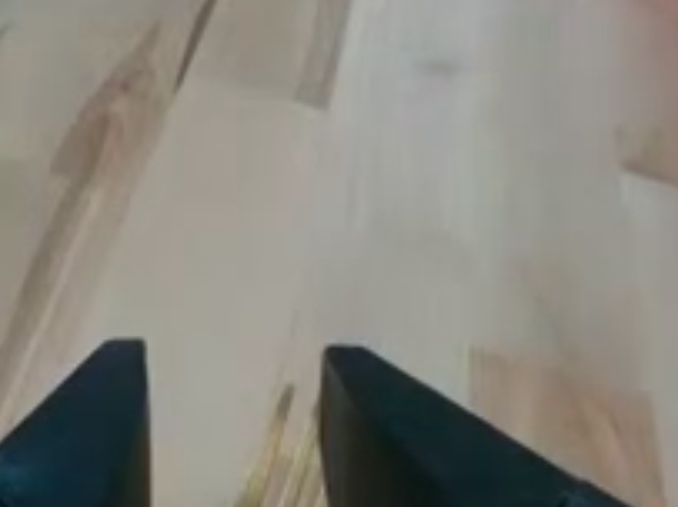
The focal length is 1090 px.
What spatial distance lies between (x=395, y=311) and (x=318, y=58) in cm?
10.9

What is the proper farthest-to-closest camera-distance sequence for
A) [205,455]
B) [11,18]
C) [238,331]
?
[11,18]
[238,331]
[205,455]

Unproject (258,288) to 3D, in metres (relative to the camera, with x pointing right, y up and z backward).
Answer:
(-0.020, -0.008, -0.260)

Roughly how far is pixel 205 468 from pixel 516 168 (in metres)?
0.152

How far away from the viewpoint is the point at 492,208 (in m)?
0.312

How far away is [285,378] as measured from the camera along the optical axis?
0.794 feet

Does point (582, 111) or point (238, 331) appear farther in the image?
point (582, 111)

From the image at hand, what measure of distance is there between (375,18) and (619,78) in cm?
8.5

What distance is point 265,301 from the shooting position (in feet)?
0.843

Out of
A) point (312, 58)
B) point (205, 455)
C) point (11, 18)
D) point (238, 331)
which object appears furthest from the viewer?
point (312, 58)

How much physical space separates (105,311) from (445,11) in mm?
200

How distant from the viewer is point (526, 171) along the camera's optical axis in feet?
1.080

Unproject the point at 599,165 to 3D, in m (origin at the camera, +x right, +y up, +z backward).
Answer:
(0.076, 0.027, -0.343)

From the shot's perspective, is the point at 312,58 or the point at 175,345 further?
the point at 312,58

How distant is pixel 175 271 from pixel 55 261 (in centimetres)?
2.9

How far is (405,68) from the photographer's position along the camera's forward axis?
355 mm

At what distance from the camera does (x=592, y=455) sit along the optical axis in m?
0.253

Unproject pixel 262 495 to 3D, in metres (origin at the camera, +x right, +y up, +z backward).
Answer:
(-0.016, -0.048, -0.217)

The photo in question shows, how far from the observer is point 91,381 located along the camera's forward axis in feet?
0.308

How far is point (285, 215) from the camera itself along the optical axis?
283 mm

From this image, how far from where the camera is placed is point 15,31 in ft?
1.017
